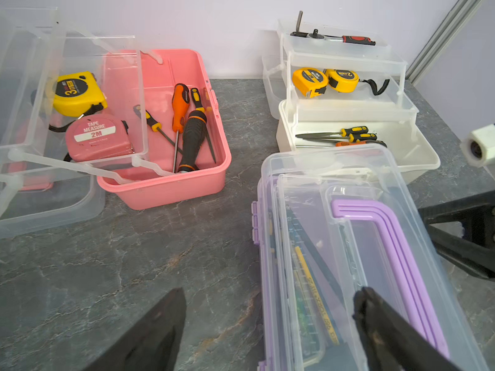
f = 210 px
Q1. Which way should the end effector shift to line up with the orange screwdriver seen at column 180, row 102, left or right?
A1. Easy: left.

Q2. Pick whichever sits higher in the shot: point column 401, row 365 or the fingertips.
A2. The fingertips are higher in the shot.

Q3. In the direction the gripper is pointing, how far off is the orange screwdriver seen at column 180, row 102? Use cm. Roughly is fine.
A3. Roughly 34 cm.

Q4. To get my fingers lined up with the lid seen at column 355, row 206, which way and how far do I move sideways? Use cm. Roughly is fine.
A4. 8 cm to the right, more or less.

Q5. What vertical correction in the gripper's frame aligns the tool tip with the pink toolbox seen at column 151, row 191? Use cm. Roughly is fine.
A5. Shift 4 cm down.

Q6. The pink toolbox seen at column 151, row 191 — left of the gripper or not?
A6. Yes.

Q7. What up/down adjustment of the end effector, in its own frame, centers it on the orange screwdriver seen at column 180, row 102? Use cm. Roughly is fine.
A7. It's 4 cm up in the gripper's frame.

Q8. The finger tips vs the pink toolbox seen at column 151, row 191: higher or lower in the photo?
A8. The finger tips are lower in the photo.

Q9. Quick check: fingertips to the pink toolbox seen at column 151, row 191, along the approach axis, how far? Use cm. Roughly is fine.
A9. About 17 cm, forward only.

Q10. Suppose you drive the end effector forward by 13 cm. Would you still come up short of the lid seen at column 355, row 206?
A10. No.

